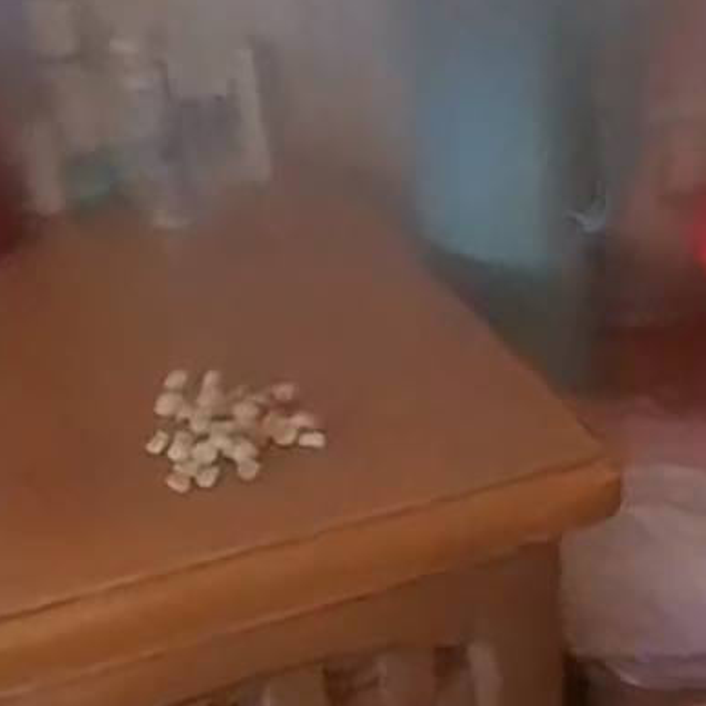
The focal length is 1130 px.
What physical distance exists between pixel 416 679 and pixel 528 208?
0.344 meters

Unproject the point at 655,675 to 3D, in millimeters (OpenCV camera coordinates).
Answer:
(157, 167, 560)

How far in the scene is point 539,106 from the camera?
719mm

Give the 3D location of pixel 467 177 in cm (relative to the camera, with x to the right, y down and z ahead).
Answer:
(7.8, -11.4, 77.4)

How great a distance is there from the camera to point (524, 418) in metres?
0.541

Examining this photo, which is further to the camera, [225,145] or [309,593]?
[225,145]

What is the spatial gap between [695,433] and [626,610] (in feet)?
0.706

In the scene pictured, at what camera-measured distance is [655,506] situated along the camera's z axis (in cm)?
69.1

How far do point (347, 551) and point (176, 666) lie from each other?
0.085 meters

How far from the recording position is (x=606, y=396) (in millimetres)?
833

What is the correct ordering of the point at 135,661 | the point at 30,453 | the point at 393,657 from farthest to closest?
the point at 30,453, the point at 393,657, the point at 135,661

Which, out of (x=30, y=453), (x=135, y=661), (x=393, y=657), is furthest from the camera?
(x=30, y=453)

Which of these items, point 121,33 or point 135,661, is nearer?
point 135,661

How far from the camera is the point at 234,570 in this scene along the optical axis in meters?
0.447

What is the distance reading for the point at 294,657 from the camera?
0.482 m

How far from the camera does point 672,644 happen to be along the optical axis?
22.74 inches

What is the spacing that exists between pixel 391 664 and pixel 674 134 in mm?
755

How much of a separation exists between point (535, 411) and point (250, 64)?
424 mm

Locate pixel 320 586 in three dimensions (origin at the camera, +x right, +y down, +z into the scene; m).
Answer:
(-0.014, 0.096, 0.460)

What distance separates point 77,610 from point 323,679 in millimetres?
121

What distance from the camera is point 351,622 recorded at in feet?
1.567

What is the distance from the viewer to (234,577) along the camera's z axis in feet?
1.470

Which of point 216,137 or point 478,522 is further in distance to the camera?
point 216,137
